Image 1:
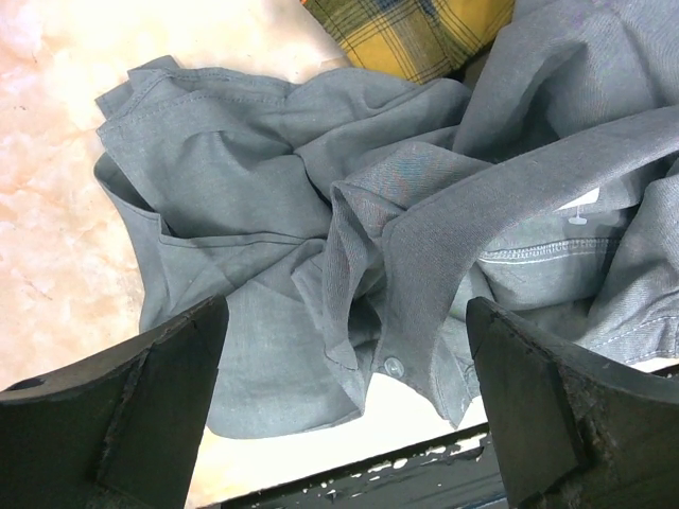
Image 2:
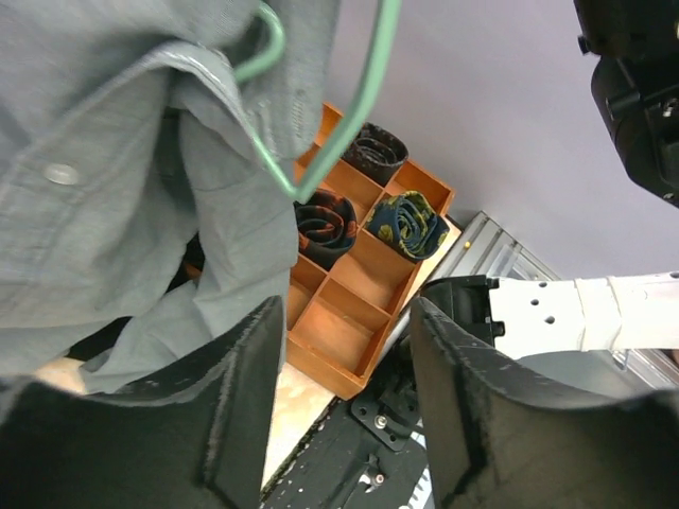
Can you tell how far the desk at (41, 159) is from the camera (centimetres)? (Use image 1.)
26.9 cm
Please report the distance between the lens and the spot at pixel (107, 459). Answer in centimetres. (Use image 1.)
7.6 cm
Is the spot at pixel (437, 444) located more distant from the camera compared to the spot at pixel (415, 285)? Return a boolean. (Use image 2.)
false
